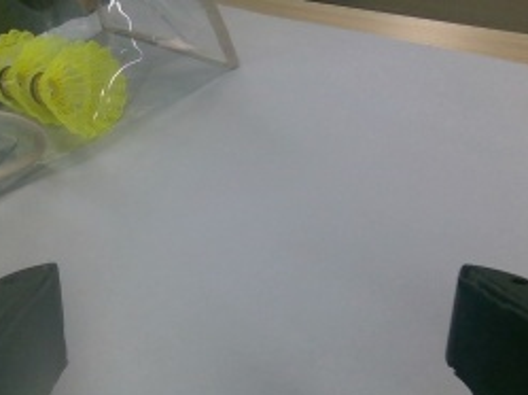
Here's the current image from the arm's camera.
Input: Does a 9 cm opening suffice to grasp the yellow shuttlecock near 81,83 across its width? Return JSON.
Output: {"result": true}
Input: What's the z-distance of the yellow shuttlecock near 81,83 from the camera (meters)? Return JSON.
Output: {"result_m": 0.316}
